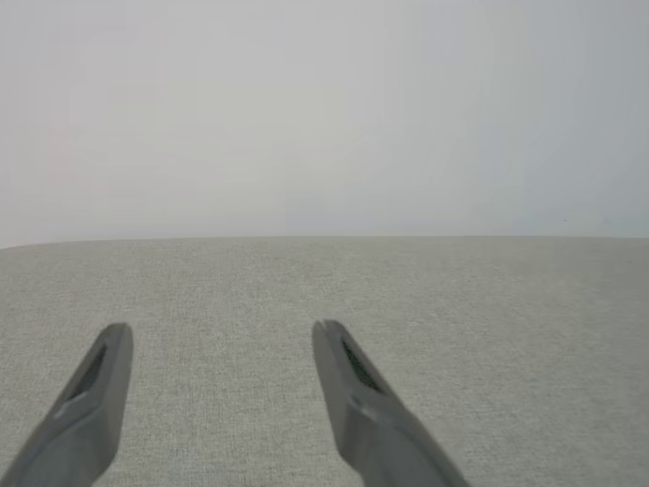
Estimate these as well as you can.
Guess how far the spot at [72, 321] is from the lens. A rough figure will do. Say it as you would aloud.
thirty centimetres
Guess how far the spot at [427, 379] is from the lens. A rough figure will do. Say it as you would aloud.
twenty-eight centimetres
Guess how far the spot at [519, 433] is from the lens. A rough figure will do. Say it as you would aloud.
twenty-six centimetres
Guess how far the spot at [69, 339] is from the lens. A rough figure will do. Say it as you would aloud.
twenty-eight centimetres
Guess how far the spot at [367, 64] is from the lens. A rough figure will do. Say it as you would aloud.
fifty-five centimetres
